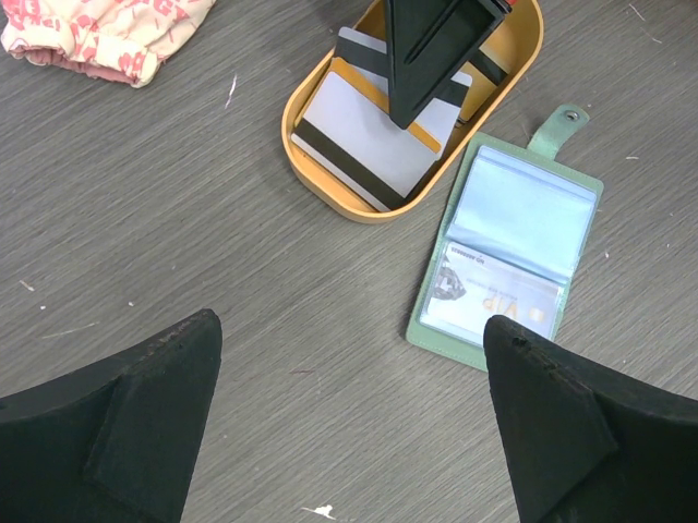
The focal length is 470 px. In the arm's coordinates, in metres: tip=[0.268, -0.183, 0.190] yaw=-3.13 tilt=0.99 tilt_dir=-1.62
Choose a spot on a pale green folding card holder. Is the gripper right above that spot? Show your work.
Pale green folding card holder: pixel (507, 251)
Where the gripper would land: (331, 319)
Gap right in the image ≈ 0.122 m
Gap up in the image ≈ 0.047 m
Image right, in the arm's axes = (cos(yaw), sin(yaw)) = (cos(-3.13), sin(-3.13)) = (-1.000, -0.012)
Image up, in the arm's axes = (-sin(yaw), cos(yaw)) = (0.012, -1.000)
Move = gap right × image right + gap up × image up = 0.122 × (-1.000, -0.012) + 0.047 × (0.012, -1.000) = (-0.121, -0.048) m
Goal = tip + move = (0.268, -0.183) + (-0.121, -0.048) = (0.147, -0.231) m
Distance to move = √((-0.121)² + (-0.048)²) = 0.130 m
Lined up (within 0.02 m)? 0.130 ≥ 0.02, so no
